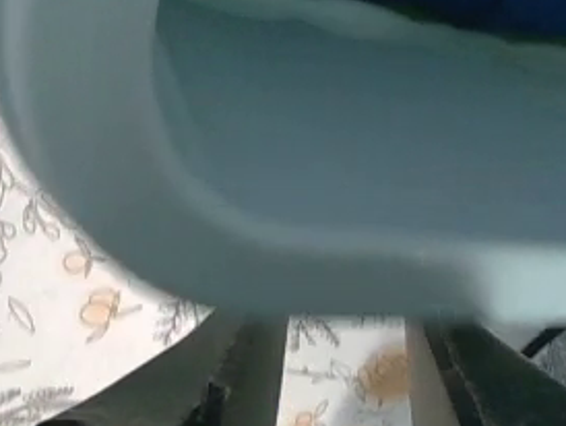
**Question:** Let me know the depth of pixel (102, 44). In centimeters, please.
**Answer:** 7.2 centimeters, roughly.

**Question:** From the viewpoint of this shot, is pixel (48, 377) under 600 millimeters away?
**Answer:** Yes

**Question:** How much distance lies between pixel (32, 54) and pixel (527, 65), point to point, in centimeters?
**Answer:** My estimate is 15.6 centimeters.

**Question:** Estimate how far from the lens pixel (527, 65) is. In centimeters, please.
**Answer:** 20.0 centimeters from the camera.

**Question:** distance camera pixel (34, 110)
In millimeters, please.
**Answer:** Depth: 73 millimeters.

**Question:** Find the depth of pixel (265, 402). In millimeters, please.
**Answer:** The depth is 116 millimeters.

